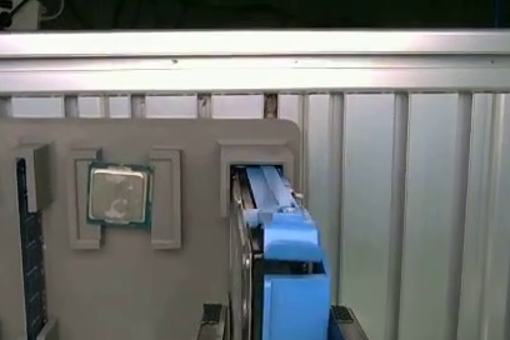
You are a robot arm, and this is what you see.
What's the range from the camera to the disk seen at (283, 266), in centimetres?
about 15.2 cm

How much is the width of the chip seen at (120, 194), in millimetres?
about 36 mm

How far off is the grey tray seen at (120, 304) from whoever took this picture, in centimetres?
about 30.9 cm

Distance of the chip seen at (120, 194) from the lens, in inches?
about 11.2 in

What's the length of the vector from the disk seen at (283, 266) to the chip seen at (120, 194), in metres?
about 0.158 m

